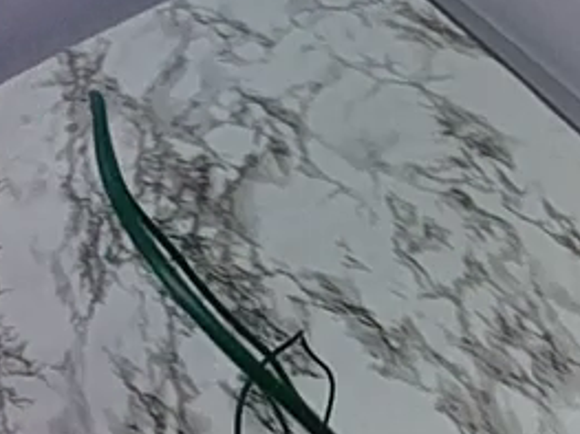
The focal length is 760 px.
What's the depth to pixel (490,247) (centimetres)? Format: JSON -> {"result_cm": 54.0}
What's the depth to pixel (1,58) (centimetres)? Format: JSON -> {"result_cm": 87.5}
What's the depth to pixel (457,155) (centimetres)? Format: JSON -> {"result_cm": 60.2}
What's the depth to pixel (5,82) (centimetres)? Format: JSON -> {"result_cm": 89.3}
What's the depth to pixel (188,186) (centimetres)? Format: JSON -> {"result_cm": 65.0}
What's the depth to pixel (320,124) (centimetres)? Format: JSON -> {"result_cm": 65.8}
